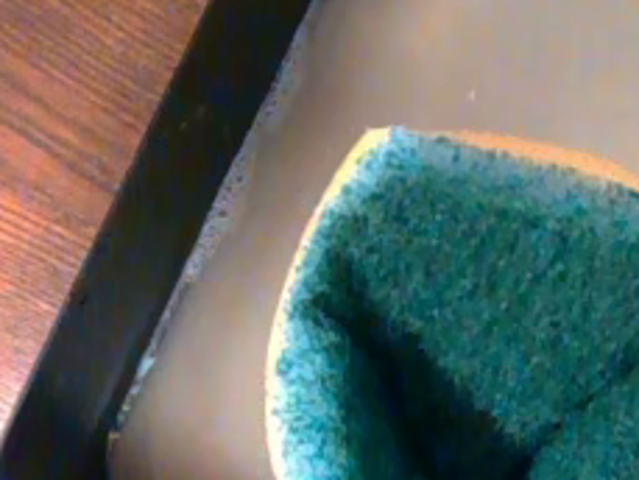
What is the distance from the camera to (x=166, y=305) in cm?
24.4

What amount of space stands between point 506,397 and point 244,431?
0.558 feet

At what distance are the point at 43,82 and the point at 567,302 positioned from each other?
0.228 metres

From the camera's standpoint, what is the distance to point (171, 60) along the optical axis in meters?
0.264

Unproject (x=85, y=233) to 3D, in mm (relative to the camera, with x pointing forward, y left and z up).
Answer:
(264, 60, 1)

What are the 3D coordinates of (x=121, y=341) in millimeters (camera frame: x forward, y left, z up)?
(235, 46, -25)

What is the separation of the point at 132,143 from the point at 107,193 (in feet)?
0.050

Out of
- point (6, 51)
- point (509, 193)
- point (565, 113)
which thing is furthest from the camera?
point (6, 51)

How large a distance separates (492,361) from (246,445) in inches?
6.74

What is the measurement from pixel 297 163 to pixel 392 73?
0.111ft

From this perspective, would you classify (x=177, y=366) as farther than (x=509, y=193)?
Yes

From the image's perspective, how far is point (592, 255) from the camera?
2.72 inches

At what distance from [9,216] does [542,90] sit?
0.148 m

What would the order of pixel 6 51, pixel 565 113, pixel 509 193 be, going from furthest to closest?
pixel 6 51 → pixel 565 113 → pixel 509 193

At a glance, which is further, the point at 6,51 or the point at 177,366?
the point at 6,51

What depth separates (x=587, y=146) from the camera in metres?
0.224

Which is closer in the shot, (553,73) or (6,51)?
(553,73)

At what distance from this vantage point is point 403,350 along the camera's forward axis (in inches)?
3.01

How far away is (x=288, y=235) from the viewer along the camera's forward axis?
0.797 feet

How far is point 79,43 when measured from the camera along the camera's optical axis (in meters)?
0.272

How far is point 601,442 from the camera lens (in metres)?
0.071

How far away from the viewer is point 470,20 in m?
0.237

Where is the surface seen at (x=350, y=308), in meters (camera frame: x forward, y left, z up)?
(0.076, -0.003, -0.006)
